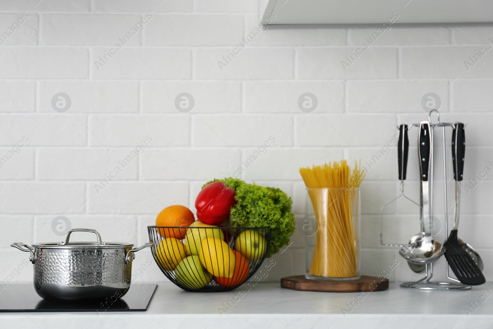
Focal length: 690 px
### Check which of the stainless steel saucepan and the black spatula is farther from the camera. Answer in a sentence.
Of the stainless steel saucepan and the black spatula, the more distant from the viewpoint is the black spatula.

### I'm trying to tell which is farther from the camera, the black wire fruit basket or the spot at pixel [370, 268]. Answer in a sentence.
Of the two, the black wire fruit basket and the spot at pixel [370, 268], the farther is the spot at pixel [370, 268].

### Along the viewing direction, how far away is the ladle @ [424, 239]? Tell me briefly.
From the lens, the ladle @ [424, 239] is about 5.3 feet away.

### The metal utensil holder is how far from the camera? Answer in a sentence.
The metal utensil holder is at a depth of 5.4 feet.

